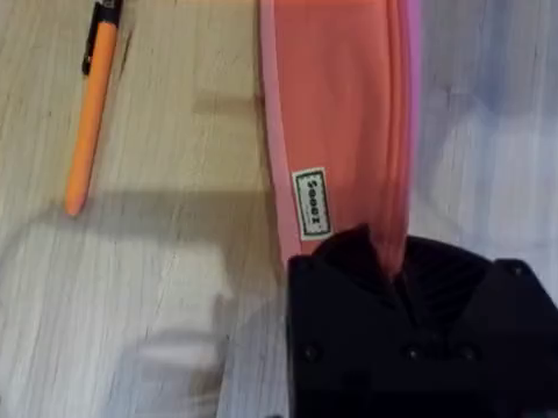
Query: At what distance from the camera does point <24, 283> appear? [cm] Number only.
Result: 23.5
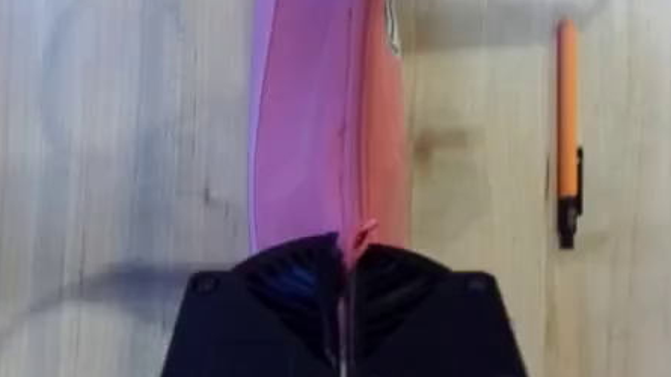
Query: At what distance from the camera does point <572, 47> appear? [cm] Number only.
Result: 35.2
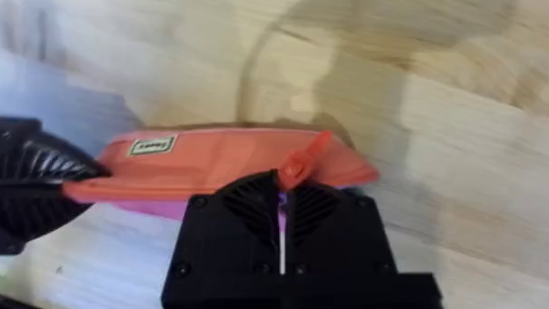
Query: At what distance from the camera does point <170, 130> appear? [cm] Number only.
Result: 30.7
